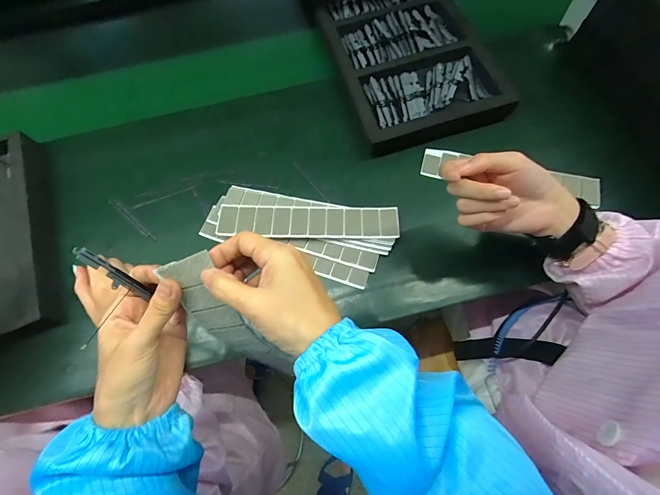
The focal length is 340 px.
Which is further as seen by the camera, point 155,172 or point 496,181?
point 155,172

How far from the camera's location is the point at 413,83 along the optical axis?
50.7 centimetres

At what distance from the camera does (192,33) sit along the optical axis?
0.734 m

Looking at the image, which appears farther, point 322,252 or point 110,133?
point 110,133

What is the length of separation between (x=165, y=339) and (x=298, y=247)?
0.674 ft

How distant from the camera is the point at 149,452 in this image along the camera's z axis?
23.6 centimetres

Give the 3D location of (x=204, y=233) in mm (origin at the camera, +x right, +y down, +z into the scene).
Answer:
(-174, -19, 464)

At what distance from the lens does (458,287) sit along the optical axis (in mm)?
426

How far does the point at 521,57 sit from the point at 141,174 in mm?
610

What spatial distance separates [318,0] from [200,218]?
0.439 m

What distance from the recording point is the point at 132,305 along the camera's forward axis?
272 millimetres

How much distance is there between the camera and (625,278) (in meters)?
0.318

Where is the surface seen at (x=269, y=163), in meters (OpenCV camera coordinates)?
(-0.091, -0.126, 0.501)

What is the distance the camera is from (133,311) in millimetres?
271

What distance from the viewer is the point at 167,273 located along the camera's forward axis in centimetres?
25.8

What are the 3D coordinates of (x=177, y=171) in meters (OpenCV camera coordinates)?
(-0.227, -0.113, 0.496)

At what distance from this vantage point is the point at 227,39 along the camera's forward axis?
73.8cm

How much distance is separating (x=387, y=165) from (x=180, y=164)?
0.306 m

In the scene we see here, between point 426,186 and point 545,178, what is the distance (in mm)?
176

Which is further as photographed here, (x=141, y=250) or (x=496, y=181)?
(x=141, y=250)

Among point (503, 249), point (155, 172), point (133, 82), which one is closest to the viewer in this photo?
point (503, 249)

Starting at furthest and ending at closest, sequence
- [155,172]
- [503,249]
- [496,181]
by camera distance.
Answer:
[155,172] > [503,249] > [496,181]

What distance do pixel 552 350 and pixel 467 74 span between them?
40.5 centimetres
